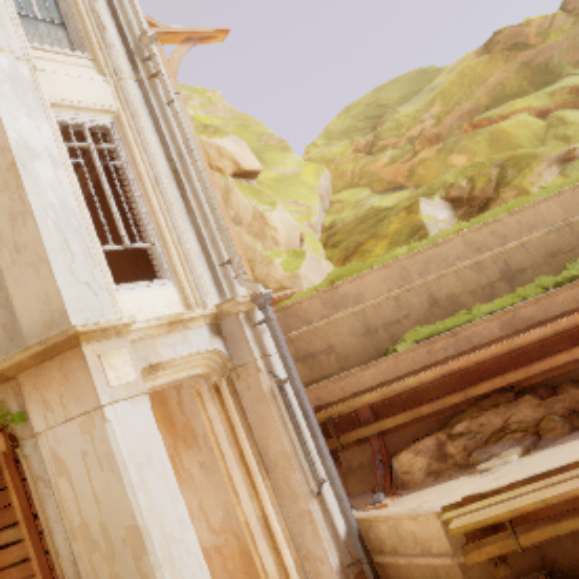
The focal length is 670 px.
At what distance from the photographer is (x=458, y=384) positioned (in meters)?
10.9

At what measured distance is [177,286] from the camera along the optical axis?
31.9 ft

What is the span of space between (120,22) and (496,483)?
8769mm

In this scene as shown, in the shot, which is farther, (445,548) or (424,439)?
(424,439)

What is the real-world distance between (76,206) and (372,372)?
5.59 meters

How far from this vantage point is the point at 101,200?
484 inches

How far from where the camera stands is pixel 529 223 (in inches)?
469

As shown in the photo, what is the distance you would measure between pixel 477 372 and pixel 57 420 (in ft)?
21.4

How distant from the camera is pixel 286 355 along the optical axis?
964cm

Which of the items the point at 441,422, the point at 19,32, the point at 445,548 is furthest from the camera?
the point at 441,422

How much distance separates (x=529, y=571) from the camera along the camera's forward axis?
793 cm

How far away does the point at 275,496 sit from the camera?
370 inches

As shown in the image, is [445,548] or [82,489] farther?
[445,548]

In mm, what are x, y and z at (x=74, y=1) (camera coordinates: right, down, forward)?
(-3424, -4576, 10494)

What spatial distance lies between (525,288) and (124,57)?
25.4 feet

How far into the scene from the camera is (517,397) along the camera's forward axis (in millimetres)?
10419

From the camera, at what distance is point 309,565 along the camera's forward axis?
30.4ft

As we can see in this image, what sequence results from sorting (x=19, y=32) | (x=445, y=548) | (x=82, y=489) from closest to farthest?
1. (x=82, y=489)
2. (x=445, y=548)
3. (x=19, y=32)

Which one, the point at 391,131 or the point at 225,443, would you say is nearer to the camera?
the point at 225,443

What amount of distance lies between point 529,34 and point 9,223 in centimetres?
2098

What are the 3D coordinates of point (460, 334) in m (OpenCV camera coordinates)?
(2.75, 0.73, 10.99)

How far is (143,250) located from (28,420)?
165 inches

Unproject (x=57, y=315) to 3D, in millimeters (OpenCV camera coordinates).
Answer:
(-2720, 306, 7750)
